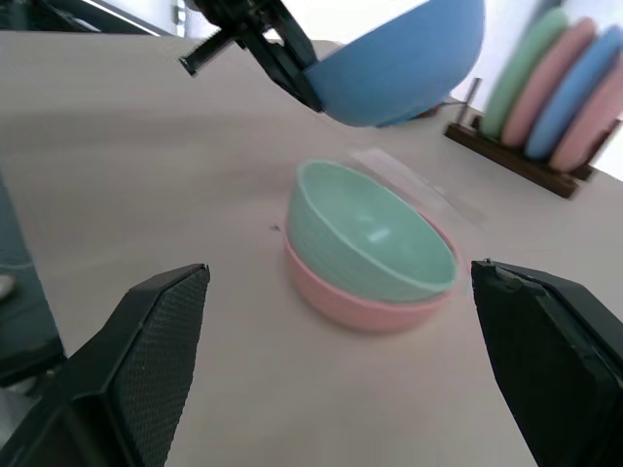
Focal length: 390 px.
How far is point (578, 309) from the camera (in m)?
0.066
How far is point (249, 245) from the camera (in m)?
0.315
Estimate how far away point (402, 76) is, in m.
0.257
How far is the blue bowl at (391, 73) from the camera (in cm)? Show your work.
Actual size ≈ 12.5 cm
Endpoints: (325, 110), (484, 24)
Size in pixels = √((484 − 325)² + (110 − 24)²) = 181 px
Distance = focal length × actual size ÷ size in pixels = 390 × 12.5 ÷ 181 = 26.9 cm
